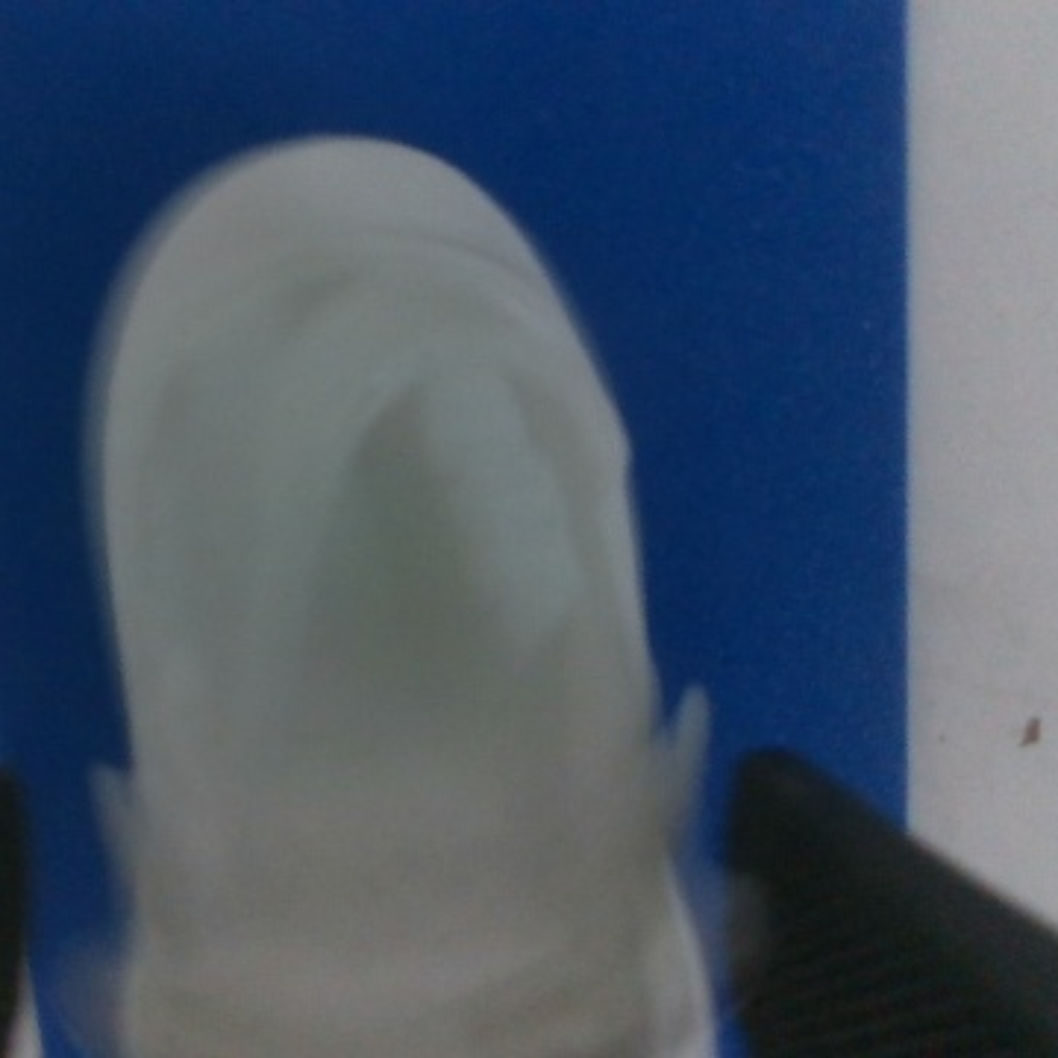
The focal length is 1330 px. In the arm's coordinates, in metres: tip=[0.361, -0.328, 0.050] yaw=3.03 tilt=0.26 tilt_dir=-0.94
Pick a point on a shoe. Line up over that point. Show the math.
Shoe: at (386, 559)
Going straight down, the gripper lands at: (411, 763)
Error right in the picture ≈ -0.001 m
Error up in the picture ≈ 0.022 m
Picture right, in the arm's axes = (cos(yaw), sin(yaw)) = (cos(3.03), sin(3.03)) = (-0.994, 0.111)
Picture up, in the arm's axes = (-sin(yaw), cos(yaw)) = (-0.111, -0.994)
Move = error right · picture right + error up · picture up = -0.001 · (-0.994, 0.111) + 0.022 · (-0.111, -0.994) = (-0.001, -0.022) m
New position = tip + move = (0.361, -0.328) + (-0.001, -0.022) = (0.360, -0.350) m
Length of the move = √((-0.001)² + (-0.022)²) = 0.022 m
Lined up to begin with (within 0.02 m)? 0.022 ≥ 0.02, so no
